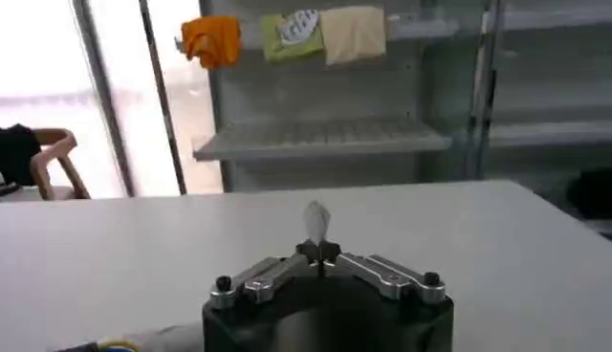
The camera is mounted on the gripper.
Relative to the camera, the point at (455,138) sits at a depth of one hundred seven centimetres.
Relative to the camera, the point at (509,135) sits at a depth of one hundred eight centimetres.
Relative to the camera, the point at (508,112) sits at a depth of one hundred thirty-nine centimetres.
Relative to the camera, the point at (76,103) sits at a depth of one hundred seventy-six centimetres.
Relative to the camera, the point at (138,89) sits at a depth of one hundred sixty-eight centimetres.
